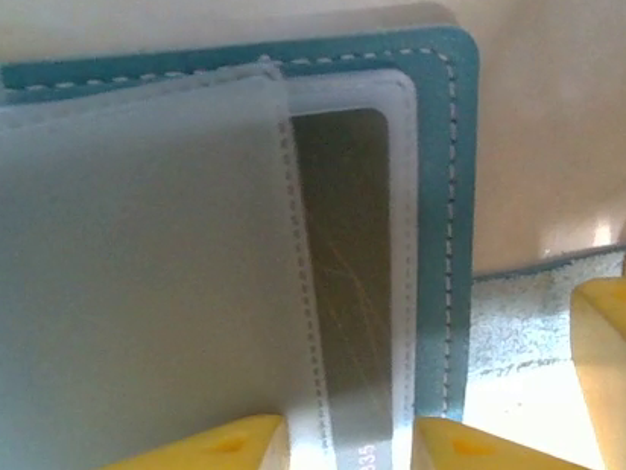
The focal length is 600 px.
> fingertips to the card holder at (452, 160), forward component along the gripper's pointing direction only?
1.2 cm
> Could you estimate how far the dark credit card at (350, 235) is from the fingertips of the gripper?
3.4 cm
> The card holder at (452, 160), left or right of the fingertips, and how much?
right: 1.5 cm
